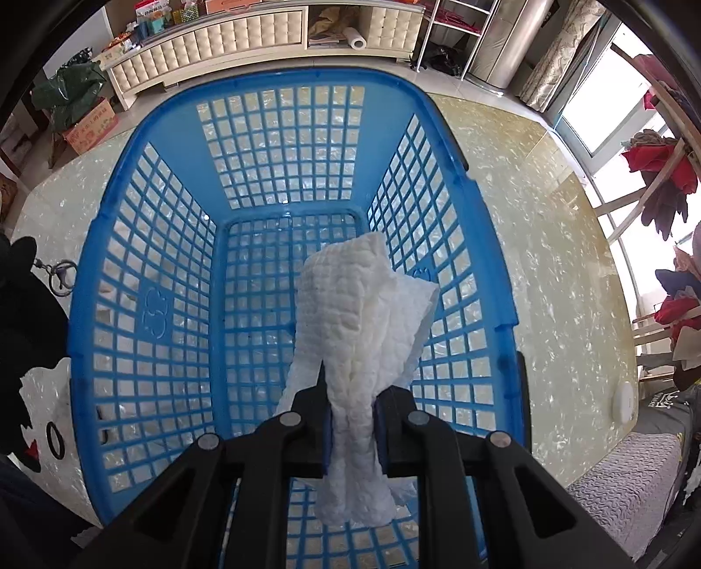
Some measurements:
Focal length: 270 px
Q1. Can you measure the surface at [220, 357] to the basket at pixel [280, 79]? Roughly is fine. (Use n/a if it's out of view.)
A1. Close to 8in.

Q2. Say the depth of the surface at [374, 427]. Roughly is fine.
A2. It's 3in away.

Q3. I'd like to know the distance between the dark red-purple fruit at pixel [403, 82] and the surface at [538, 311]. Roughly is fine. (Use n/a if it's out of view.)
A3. n/a

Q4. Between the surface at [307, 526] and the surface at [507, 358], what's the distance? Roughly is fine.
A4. About 8in, straight-line.

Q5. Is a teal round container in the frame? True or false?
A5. false

